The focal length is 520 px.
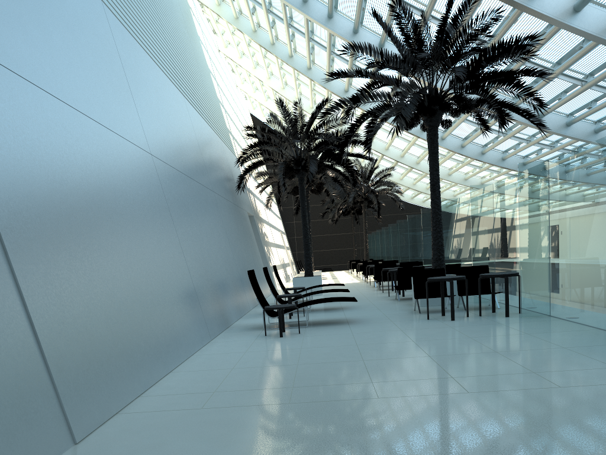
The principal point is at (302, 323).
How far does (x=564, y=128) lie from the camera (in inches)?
672

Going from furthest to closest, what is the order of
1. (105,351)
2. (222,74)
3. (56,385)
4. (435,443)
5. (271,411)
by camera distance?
(222,74) > (105,351) > (271,411) > (56,385) > (435,443)

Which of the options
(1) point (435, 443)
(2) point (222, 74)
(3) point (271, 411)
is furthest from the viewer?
(2) point (222, 74)

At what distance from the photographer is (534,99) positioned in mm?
11401

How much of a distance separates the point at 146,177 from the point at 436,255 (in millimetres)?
7041

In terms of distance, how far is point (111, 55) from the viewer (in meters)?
8.02

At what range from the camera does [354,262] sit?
33.7 meters

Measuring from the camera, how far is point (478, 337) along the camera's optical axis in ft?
24.5

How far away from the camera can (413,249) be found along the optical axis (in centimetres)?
2014

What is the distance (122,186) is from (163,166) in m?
2.59

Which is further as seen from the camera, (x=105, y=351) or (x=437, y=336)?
(x=437, y=336)

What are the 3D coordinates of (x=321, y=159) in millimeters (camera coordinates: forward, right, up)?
(17438, 610, 5555)

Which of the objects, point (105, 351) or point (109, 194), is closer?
point (105, 351)

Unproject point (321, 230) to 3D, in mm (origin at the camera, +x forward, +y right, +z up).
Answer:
(42234, 1526, 7593)

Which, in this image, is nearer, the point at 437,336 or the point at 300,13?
the point at 437,336

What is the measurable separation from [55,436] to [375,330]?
5.93 meters

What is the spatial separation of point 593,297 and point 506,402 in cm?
423

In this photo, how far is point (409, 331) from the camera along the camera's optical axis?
8463mm

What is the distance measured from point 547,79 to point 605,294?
17.3 ft

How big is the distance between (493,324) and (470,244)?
5629mm

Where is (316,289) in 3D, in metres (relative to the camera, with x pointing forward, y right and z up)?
(17.66, 0.46, 1.17)

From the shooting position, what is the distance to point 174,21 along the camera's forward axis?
15576 millimetres

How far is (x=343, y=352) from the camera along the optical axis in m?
7.03
